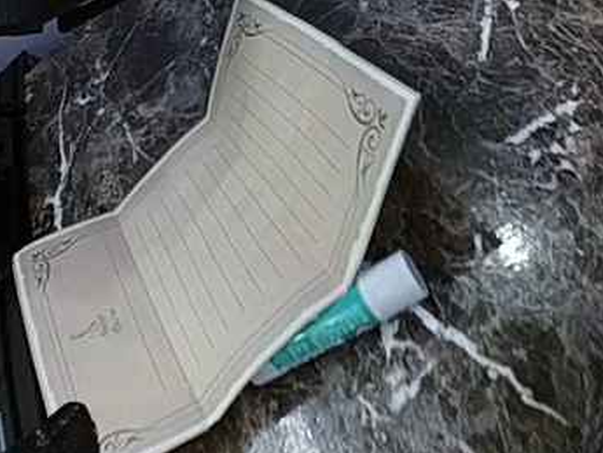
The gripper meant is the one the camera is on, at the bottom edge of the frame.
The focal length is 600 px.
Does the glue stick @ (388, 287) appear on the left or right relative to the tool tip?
right
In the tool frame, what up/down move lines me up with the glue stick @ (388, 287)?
down: 7.3 cm
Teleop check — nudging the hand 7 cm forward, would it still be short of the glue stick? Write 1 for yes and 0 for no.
1
